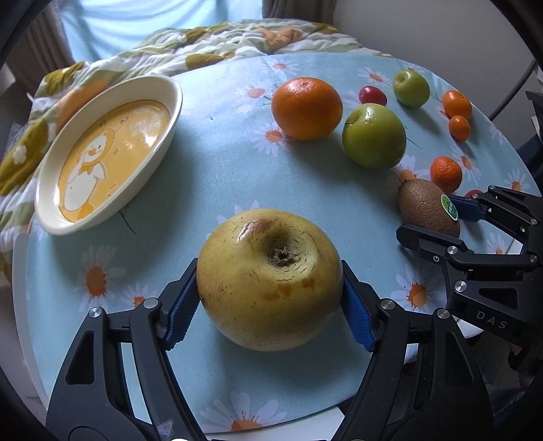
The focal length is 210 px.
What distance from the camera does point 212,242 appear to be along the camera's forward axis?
0.09 meters

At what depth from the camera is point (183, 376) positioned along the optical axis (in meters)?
0.09

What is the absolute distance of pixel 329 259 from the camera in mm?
83

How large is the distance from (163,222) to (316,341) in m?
0.13

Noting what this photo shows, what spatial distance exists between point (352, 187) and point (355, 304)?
0.335 feet

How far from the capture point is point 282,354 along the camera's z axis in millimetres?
105

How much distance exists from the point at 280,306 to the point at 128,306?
12.1cm

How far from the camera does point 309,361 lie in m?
0.10

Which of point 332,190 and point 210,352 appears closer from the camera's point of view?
point 210,352

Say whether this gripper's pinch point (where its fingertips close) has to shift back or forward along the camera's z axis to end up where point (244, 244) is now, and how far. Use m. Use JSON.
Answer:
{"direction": "back", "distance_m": 0.052}

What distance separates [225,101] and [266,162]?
0.10 meters

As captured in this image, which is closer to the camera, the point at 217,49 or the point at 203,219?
the point at 203,219

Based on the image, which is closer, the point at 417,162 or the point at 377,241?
the point at 377,241

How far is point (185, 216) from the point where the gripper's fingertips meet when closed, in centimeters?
6.9

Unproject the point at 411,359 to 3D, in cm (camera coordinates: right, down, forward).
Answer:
(10.1, 11.0, 9.3)

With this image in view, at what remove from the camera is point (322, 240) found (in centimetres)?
8.7

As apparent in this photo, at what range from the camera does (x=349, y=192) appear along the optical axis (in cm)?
15.5

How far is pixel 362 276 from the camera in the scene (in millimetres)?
127

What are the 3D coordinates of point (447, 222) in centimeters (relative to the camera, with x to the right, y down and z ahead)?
(12.0, 1.0, 10.4)

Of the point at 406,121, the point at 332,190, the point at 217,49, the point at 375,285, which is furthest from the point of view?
the point at 217,49

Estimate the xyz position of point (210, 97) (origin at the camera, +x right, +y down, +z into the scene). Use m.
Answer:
(-0.067, -0.124, 0.206)

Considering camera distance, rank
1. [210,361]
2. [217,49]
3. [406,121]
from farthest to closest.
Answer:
[217,49]
[406,121]
[210,361]

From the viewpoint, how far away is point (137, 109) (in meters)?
0.19

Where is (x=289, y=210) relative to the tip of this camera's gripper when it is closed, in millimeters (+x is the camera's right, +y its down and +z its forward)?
(14, -33, 17)

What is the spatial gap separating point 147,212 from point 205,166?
0.06 metres

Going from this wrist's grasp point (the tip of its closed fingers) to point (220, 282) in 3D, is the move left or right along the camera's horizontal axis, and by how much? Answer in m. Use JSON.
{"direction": "left", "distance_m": 0.019}

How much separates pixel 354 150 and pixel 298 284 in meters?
0.11
